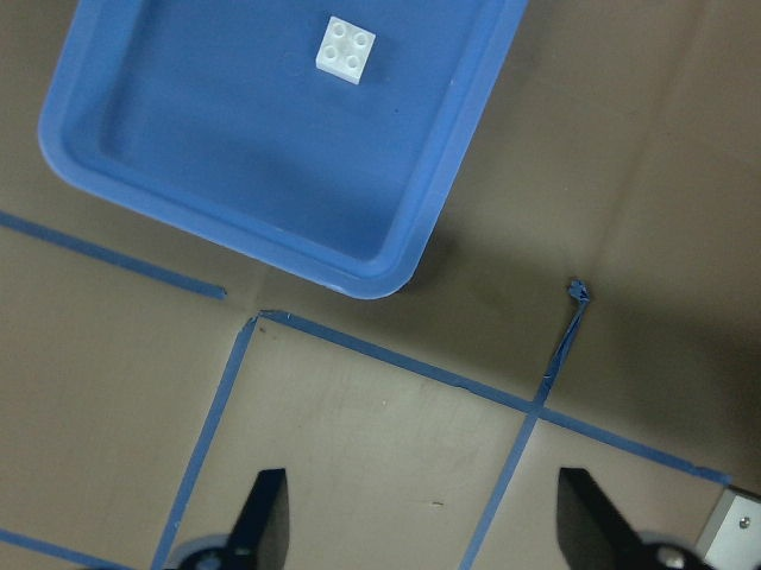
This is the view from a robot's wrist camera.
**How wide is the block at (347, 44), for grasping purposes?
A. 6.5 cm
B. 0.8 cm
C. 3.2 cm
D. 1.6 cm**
C

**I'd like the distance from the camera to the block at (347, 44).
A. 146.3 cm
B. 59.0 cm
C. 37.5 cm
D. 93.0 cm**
C

